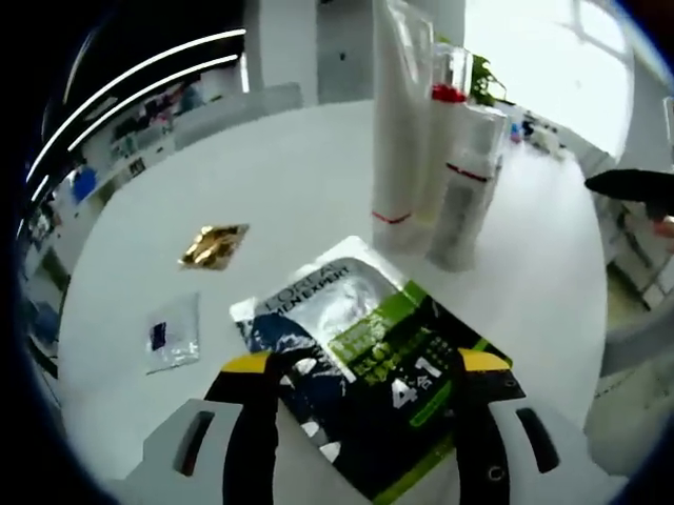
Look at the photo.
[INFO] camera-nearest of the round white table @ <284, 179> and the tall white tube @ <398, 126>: The tall white tube
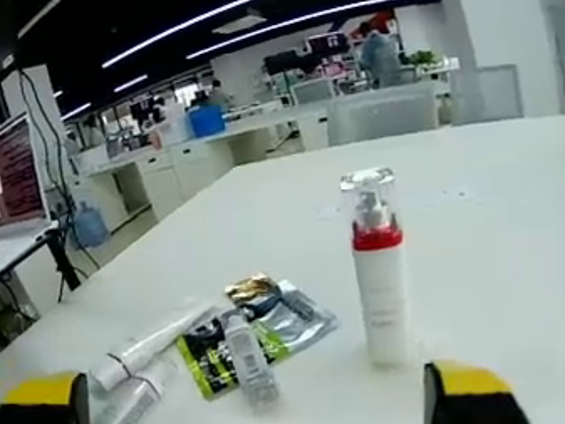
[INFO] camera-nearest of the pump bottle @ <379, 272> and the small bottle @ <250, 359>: The pump bottle
